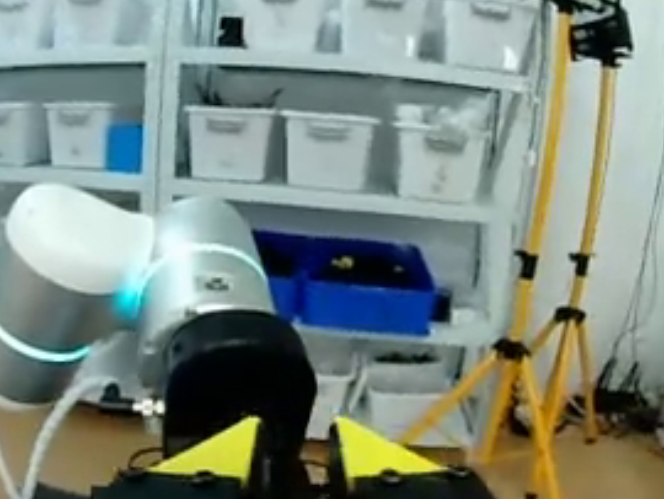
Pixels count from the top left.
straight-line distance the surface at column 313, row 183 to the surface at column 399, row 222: 0.6 metres.
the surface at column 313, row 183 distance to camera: 1.6 metres.
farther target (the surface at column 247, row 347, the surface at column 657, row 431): The surface at column 657, row 431.
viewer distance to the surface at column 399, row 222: 2.1 metres.
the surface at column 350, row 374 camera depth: 1.8 metres.
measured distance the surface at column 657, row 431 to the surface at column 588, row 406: 0.5 metres.
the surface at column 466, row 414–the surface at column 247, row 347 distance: 1.9 metres.
